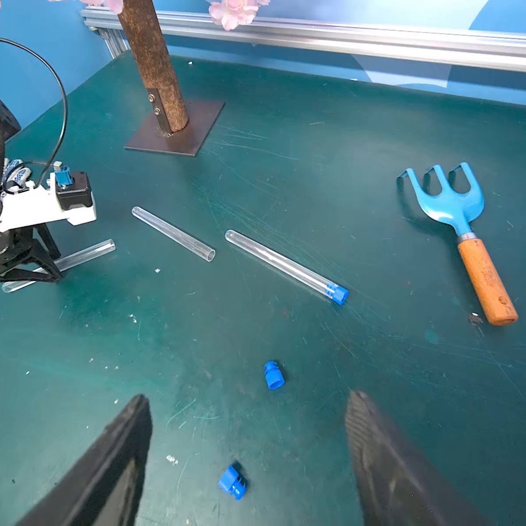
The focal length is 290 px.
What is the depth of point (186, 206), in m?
0.433
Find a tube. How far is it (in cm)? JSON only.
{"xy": [330, 289], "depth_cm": 31.9}
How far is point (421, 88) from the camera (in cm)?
50.4
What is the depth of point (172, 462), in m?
0.262
